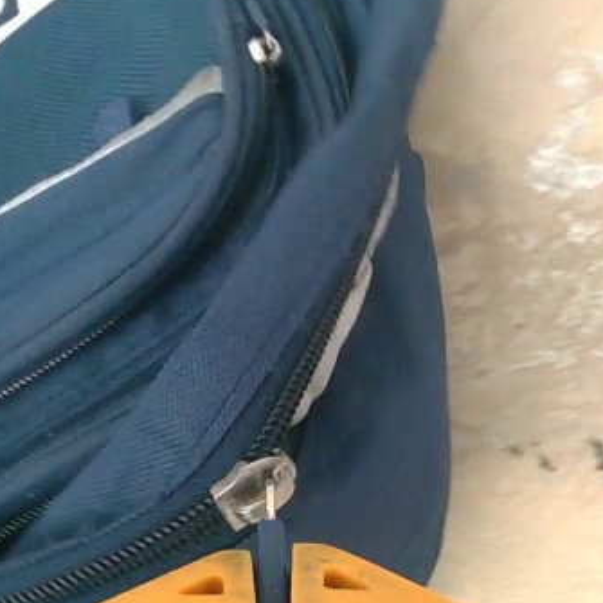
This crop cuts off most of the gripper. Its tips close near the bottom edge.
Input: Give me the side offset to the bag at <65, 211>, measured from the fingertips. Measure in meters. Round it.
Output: Left 0.05 meters
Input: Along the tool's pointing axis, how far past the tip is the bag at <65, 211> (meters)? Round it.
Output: 0.08 meters
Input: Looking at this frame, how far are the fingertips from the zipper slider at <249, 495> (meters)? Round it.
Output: 0.02 meters
